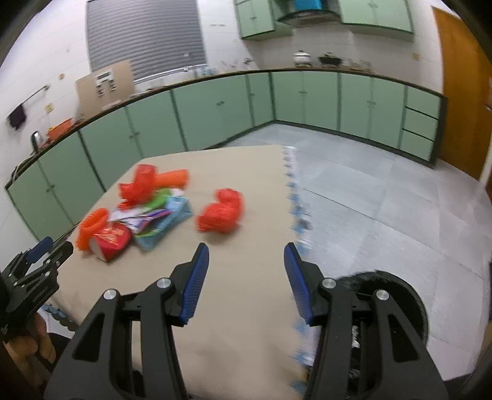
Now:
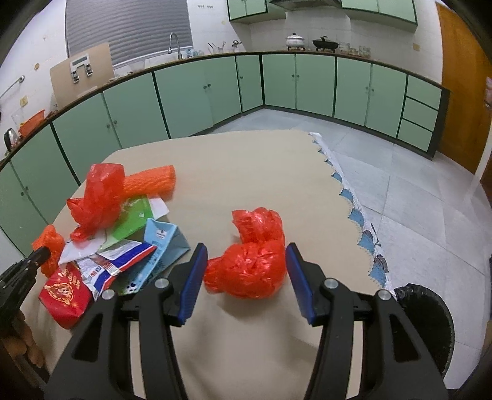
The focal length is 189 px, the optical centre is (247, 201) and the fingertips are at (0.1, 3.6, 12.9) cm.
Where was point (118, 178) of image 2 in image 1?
[153, 175]
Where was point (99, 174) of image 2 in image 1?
[143, 169]
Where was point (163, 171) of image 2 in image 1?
[181, 171]
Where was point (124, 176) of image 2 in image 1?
[155, 174]
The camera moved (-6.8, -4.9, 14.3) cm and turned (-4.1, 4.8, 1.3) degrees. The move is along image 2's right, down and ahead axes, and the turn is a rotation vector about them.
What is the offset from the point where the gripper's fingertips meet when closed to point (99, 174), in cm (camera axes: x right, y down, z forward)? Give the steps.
Same point in image 1: (143, 169)
Lens distortion: too large to triangulate
Depth by eye ≈ 16.4 cm
Right of the camera ≈ -16.7 cm
Down from the camera ≈ -3.1 cm
From the fingertips = (right, down, depth) − fingertips = (-16.7, -3.1, 16.4) − (0.1, 3.6, 12.9) = (-16.8, -6.7, 3.5) cm
Between the fingers? no
